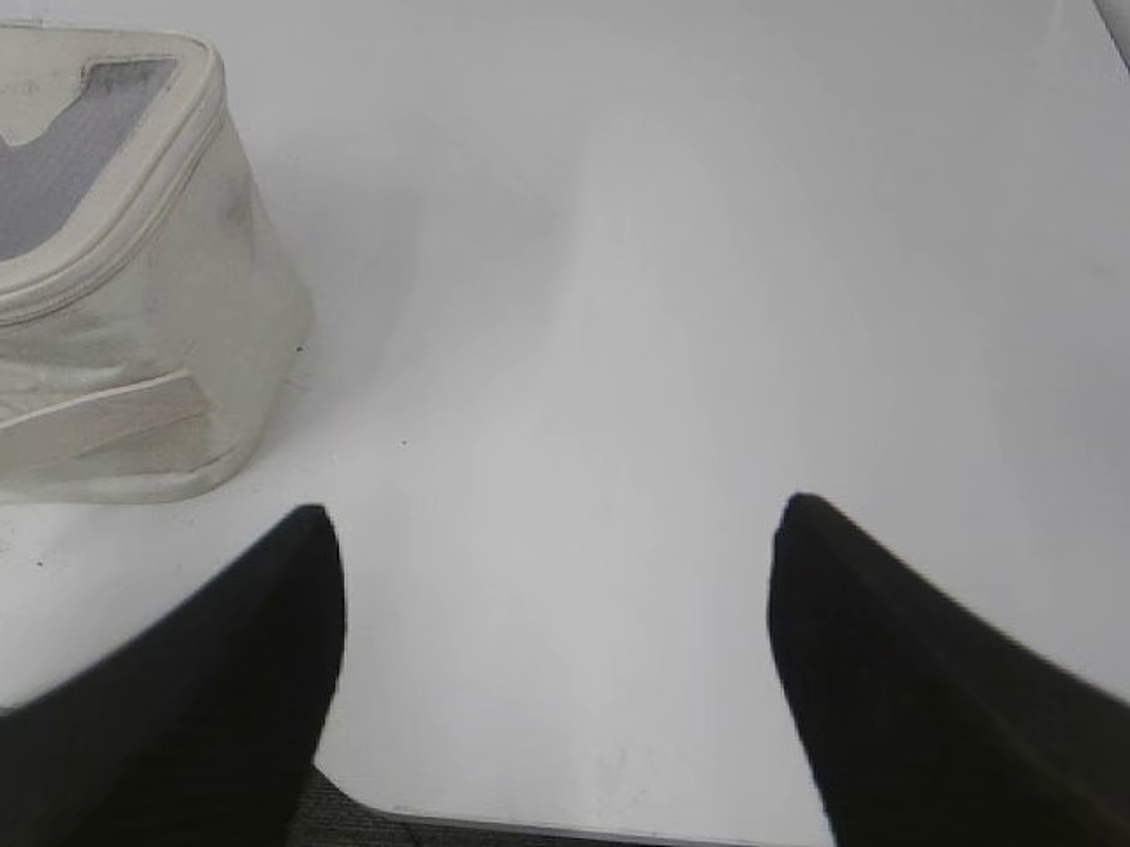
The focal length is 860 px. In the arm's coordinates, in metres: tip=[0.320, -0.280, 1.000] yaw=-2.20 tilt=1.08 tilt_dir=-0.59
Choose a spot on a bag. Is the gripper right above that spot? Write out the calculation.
Bag: at (133, 318)
Where the gripper would land: below the picture
Offset right in the picture ≈ -0.150 m
Offset up in the picture ≈ 0.150 m
Picture right, in the arm's axes = (cos(yaw), sin(yaw)) = (cos(-2.20), sin(-2.20)) = (-0.589, -0.808)
Picture up, in the arm's axes = (-sin(yaw), cos(yaw)) = (0.808, -0.589)
Move = offset right × picture right + offset up × picture up = -0.150 × (-0.589, -0.808) + 0.150 × (0.808, -0.589) = (0.210, 0.033) m
New position = tip + move = (0.320, -0.280) + (0.210, 0.033) = (0.530, -0.247) m
Distance to move = √(0.210² + 0.033²) = 0.213 m
Lined up (within 0.02 m)? 0.213 ≥ 0.02, so no
